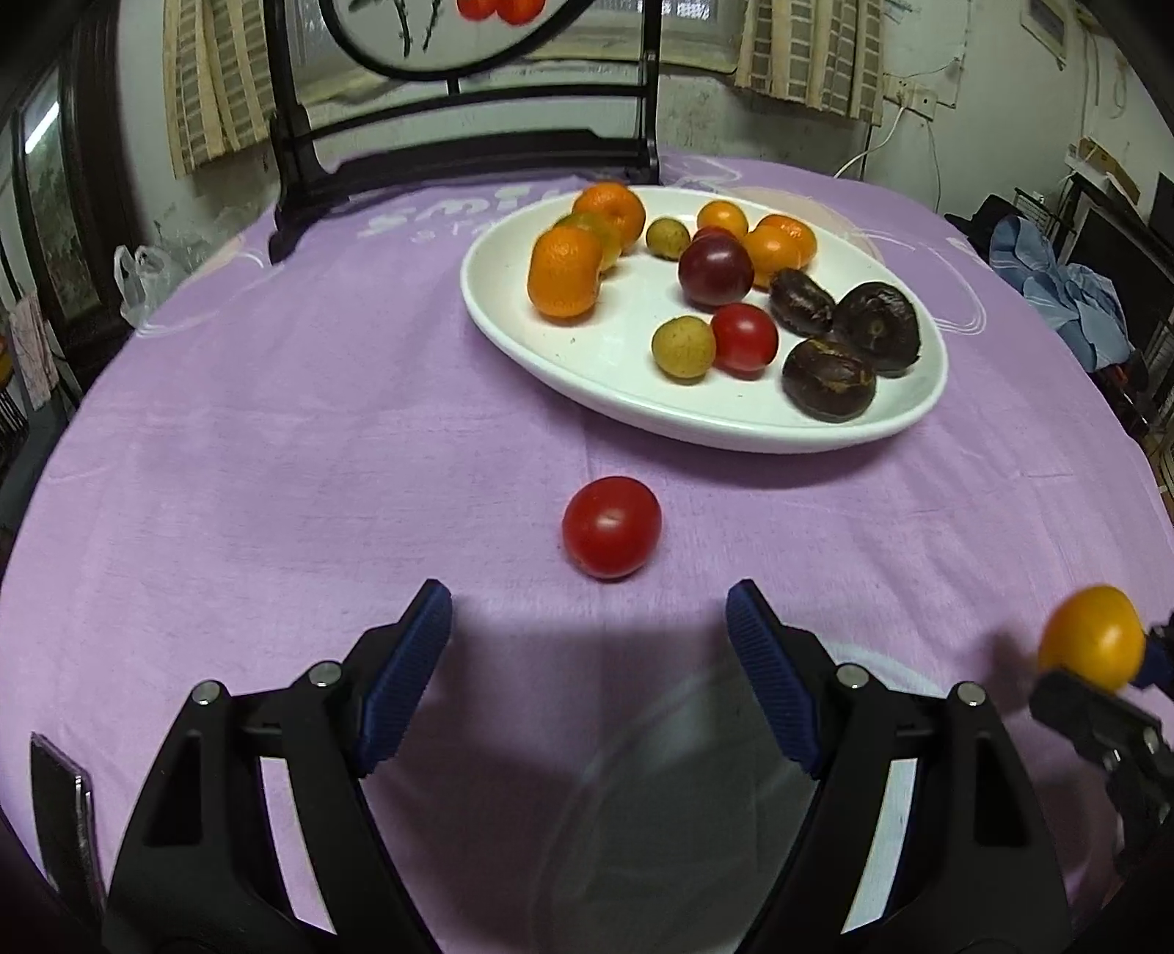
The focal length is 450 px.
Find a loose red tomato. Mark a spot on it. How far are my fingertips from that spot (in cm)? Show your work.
Where the fingertips would meet: pixel (585, 584), depth ≈ 13.1 cm
Loose red tomato: pixel (610, 525), depth ≈ 12.4 cm
Forward = object depth - fingertip depth = 12.4 - 13.1 = -0.7 cm
Right of the fingertips ≈ 0.7 cm
Down from the fingertips ≈ -1.8 cm
Straight-line distance = √(forward² + right² + down²) = √((-0.7)² + 0.7² + (-1.8)²) = 2.1 cm
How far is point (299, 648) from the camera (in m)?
0.116
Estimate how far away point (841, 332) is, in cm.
19.0
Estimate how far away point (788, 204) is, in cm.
33.4
